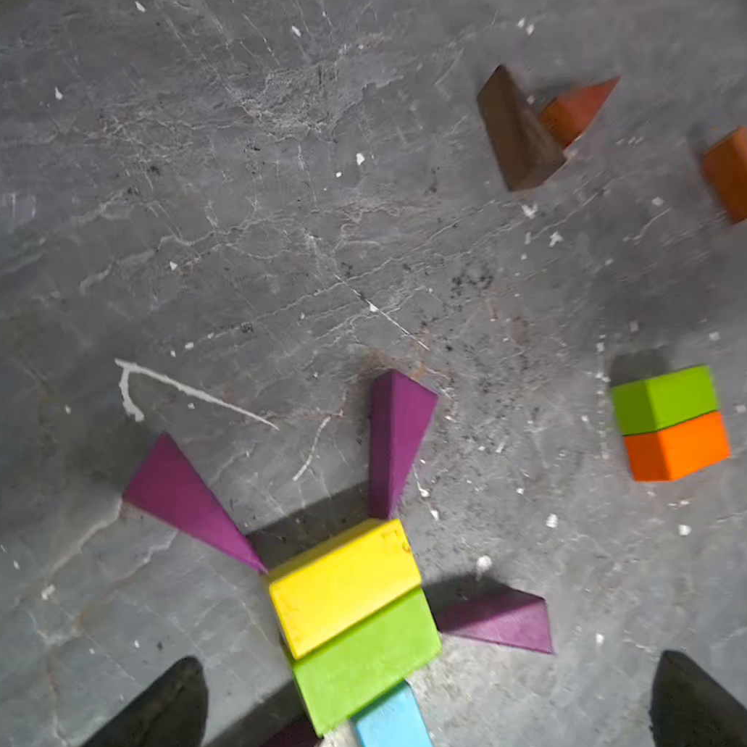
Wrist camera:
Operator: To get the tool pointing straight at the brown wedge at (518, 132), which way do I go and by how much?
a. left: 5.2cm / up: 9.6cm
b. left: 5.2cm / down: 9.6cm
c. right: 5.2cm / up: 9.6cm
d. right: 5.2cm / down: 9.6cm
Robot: c.
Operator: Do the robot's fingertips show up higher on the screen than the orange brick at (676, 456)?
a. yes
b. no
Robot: b.
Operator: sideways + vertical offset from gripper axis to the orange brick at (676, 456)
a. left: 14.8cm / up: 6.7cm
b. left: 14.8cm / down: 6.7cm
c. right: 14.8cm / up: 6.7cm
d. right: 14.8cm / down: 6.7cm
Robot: d.
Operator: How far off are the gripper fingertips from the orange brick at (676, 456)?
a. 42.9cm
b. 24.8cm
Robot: b.
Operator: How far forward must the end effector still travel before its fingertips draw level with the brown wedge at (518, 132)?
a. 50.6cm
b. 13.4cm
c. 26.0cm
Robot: c.
